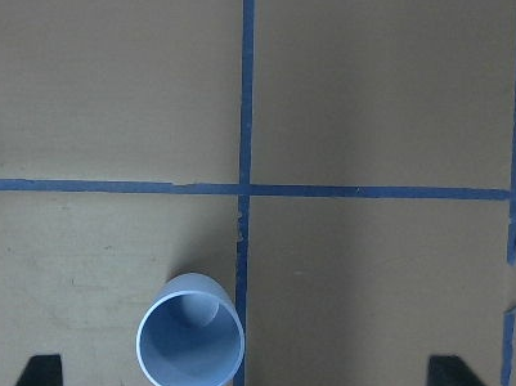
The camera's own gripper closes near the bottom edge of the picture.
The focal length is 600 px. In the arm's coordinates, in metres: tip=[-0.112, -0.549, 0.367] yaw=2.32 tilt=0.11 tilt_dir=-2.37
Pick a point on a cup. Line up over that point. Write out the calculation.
Cup: at (191, 345)
Spot straight below the gripper: (213, 219)
Error right in the picture ~ -0.022 m
Error up in the picture ~ -0.106 m
Picture right, in the arm's axes = (cos(yaw), sin(yaw)) = (cos(2.32), sin(2.32)) = (-0.681, 0.732)
Picture up, in the arm's axes = (-sin(yaw), cos(yaw)) = (-0.732, -0.681)
Move = error right * picture right + error up * picture up = -0.022 * (-0.681, 0.732) + (-0.106) * (-0.732, -0.681) = (0.093, 0.056) m
Goal = tip + move = (-0.112, -0.549) + (0.093, 0.056) = (-0.019, -0.493) m
Length of the move = sqrt(0.093**2 + 0.056**2) = 0.109 m
Lined up before the move (within 0.02 m)? 0.109 >= 0.02, so no
